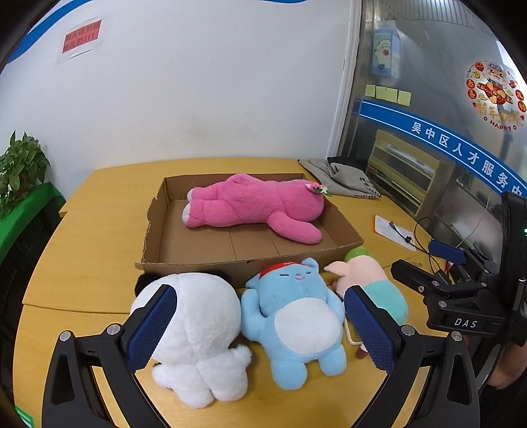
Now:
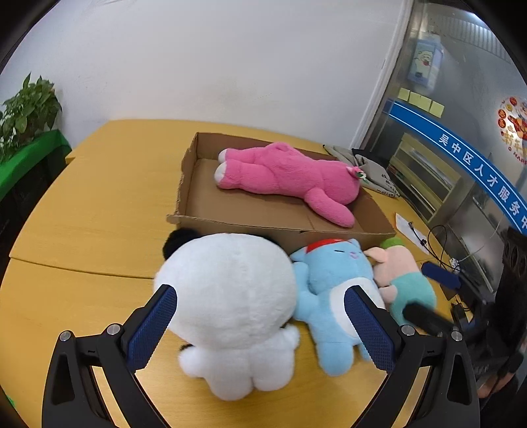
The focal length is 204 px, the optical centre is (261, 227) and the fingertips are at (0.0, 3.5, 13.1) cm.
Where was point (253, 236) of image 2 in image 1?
[198, 274]
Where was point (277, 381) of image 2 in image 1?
[231, 393]
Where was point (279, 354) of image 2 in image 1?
[225, 370]
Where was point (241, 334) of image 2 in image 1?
[184, 353]
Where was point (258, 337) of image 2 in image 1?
[200, 356]
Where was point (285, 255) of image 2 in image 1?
[226, 287]
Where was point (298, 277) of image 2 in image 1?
[249, 302]
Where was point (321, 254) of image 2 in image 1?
[268, 279]
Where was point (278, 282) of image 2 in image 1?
[210, 312]
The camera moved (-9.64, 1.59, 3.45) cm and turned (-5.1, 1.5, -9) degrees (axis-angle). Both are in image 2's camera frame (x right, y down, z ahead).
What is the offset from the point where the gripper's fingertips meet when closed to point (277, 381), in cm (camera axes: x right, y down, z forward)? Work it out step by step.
Match in image 1: (231, 393)
Lens distortion: too large to triangulate
Depth: about 18.4 cm
Right of the camera: about 1.8 cm
Down from the camera: about 17.6 cm
Offset = (right, down, depth) - fingertips = (1.8, 17.6, 18.4) - (0.0, 3.5, 13.1) = (1.8, 14.1, 5.3) cm
Between the fingers? no
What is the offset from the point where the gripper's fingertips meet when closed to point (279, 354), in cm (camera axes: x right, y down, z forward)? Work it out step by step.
Match in image 1: (225, 370)
Lens distortion: too large to triangulate
Depth: about 19.1 cm
Right of the camera: about 2.0 cm
Down from the camera: about 13.8 cm
Offset = (right, down, depth) - fingertips = (2.0, 13.8, 19.1) - (0.0, 3.5, 13.1) = (2.0, 10.3, 6.0) cm
Between the fingers? no
